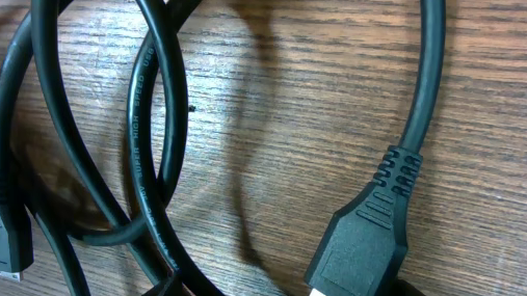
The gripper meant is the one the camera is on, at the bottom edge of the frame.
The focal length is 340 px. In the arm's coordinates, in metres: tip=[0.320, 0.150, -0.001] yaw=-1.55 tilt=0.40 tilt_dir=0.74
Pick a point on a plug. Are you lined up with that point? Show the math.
Plug: pixel (363, 248)
Spot straight below the gripper: (297, 275)
Error right in the picture ≈ 0.020 m
Error up in the picture ≈ 0.017 m
Picture right, in the arm's axes = (cos(yaw), sin(yaw)) = (cos(-1.55), sin(-1.55)) = (0.021, -1.000)
Picture up, in the arm's axes = (-sin(yaw), cos(yaw)) = (1.000, 0.021)
Move = error right × picture right + error up × picture up = 0.020 × (0.021, -1.000) + 0.017 × (1.000, 0.021) = (0.017, -0.020) m
Goal = tip + move = (0.320, 0.150) + (0.017, -0.020) = (0.337, 0.130) m
Distance to move = √(0.017² + (-0.020)²) = 0.026 m
Lined up (within 0.02 m)? 0.026 ≥ 0.02, so no
